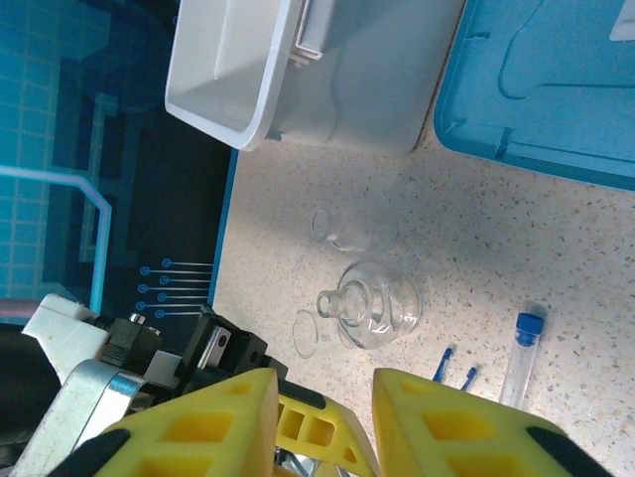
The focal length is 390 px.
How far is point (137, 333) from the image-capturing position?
0.134 meters

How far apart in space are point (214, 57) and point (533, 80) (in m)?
0.389

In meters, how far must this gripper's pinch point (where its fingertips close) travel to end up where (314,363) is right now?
0.400

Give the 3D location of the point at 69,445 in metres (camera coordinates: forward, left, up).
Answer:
(0.112, 0.073, -0.059)

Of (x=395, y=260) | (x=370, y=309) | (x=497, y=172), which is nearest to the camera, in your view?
(x=497, y=172)

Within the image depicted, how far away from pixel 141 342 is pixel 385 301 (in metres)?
0.235

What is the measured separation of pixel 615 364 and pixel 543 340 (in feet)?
0.136

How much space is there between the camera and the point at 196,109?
430 mm

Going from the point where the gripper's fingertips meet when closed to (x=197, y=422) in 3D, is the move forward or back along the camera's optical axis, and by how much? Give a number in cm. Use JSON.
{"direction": "back", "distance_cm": 2.2}

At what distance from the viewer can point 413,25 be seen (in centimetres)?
30.4

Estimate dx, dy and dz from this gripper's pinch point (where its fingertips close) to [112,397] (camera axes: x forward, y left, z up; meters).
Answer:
(0.026, 0.065, -0.013)

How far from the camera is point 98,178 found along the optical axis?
0.682 meters

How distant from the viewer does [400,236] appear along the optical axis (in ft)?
1.234

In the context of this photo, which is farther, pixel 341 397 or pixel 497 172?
pixel 341 397

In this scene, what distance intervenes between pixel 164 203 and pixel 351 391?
0.531 metres

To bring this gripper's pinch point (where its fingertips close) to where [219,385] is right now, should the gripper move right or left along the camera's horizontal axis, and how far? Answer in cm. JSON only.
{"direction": "left", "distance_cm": 2.2}

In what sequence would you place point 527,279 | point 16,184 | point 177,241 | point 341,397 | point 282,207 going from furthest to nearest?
1. point 177,241
2. point 16,184
3. point 282,207
4. point 341,397
5. point 527,279

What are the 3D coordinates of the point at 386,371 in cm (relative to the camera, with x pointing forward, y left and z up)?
(8.6, -1.5, -2.8)

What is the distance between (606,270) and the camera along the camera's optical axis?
23.3 cm

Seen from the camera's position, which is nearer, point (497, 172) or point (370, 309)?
point (497, 172)

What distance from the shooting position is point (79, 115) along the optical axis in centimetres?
64.6

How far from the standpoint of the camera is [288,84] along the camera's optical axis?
260mm

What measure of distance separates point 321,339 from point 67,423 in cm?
36.6

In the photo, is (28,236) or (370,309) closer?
(370,309)

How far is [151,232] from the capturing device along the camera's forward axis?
751 millimetres

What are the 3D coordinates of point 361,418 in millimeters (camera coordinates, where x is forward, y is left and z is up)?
(398, -44, -181)

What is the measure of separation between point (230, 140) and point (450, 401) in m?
0.262
